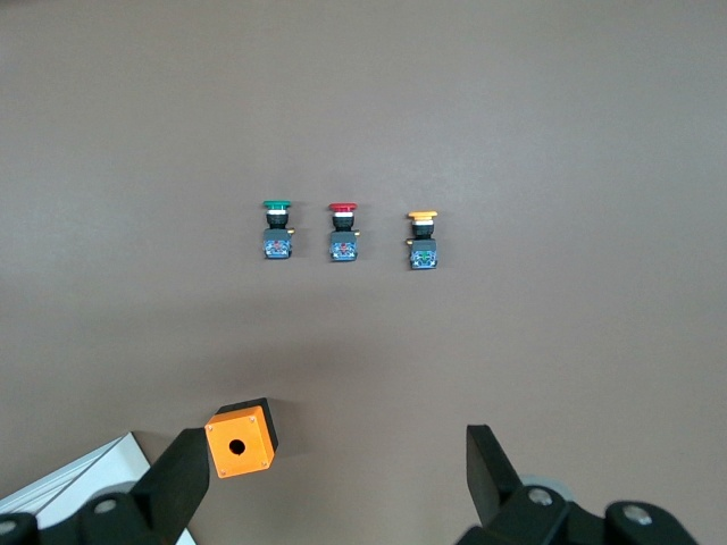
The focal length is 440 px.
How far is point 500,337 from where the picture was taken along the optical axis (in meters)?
0.631

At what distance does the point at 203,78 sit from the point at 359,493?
2.090 feet

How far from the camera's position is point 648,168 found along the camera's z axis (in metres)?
0.601

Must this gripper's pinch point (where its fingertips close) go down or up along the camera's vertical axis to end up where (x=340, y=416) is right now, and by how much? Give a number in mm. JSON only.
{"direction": "down", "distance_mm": 149}

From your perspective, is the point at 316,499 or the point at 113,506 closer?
the point at 113,506

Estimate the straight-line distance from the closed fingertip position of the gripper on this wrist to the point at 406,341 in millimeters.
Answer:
476

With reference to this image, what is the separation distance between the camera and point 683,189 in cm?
60.3

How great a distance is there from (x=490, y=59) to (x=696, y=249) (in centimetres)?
39.3

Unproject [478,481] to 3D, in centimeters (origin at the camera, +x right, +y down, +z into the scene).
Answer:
(3.5, 6.5, 13.6)

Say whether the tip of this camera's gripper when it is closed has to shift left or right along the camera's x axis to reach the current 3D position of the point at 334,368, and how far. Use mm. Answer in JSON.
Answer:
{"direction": "left", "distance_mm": 35}

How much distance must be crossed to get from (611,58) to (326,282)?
1.610 feet

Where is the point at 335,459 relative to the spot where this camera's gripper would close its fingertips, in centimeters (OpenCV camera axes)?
(-3.5, 21.7, 49.1)

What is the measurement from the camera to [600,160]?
0.601 m

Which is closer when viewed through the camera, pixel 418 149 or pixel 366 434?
pixel 418 149

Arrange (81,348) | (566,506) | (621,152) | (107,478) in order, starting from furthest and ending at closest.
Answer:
(81,348) → (621,152) → (107,478) → (566,506)

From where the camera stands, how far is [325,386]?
64.2 centimetres

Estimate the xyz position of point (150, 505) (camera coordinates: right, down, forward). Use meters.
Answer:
(-0.056, 0.060, 0.113)

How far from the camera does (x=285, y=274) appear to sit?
2.047ft

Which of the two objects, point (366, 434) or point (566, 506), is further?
point (366, 434)

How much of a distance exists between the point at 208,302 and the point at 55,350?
241 mm

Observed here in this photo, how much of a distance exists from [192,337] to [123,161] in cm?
26.5

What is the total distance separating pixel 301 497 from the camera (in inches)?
26.07

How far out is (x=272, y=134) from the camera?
1.972 ft

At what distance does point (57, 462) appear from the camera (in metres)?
0.657

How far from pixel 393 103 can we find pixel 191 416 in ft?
1.754

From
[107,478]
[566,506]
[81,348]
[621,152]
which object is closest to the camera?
[566,506]

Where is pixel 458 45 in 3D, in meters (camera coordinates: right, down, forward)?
(0.123, -0.306, 0.584)
